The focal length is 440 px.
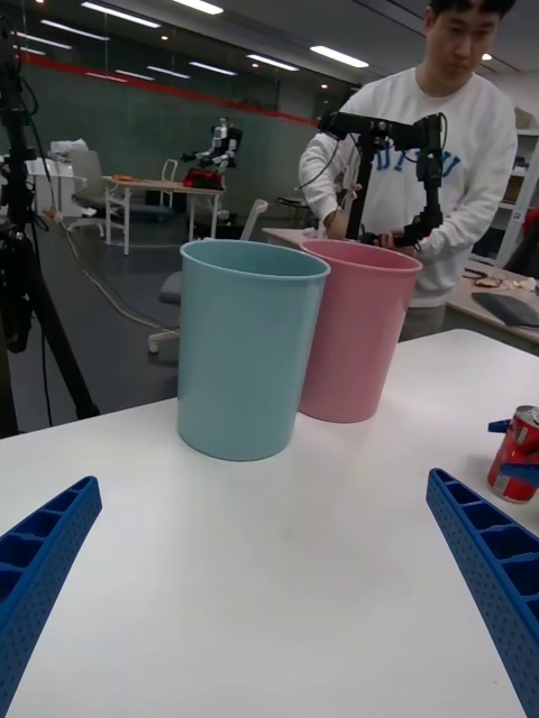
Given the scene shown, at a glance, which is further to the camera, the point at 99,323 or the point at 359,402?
the point at 99,323

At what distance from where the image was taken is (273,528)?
39.0 centimetres

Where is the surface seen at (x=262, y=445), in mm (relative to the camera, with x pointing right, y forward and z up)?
(-6, 466, -89)

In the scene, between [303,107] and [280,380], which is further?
[303,107]

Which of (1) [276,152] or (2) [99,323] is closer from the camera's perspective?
(2) [99,323]

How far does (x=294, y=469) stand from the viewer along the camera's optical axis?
0.470m

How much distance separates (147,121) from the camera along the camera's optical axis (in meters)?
4.787

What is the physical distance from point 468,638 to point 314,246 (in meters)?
0.444

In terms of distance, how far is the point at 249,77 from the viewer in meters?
5.088

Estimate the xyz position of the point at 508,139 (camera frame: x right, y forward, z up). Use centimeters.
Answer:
(55.9, 101.7, 51.7)

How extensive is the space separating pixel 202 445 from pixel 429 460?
0.272 m

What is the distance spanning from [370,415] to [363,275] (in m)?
0.207

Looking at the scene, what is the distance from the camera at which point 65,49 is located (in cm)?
425.2

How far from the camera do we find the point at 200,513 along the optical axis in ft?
1.286

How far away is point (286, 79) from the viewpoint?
17.187ft

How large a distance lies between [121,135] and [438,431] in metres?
5.147

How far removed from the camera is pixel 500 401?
0.713 metres

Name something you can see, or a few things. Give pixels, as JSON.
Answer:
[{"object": "wooden desk", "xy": [157, 185]}]
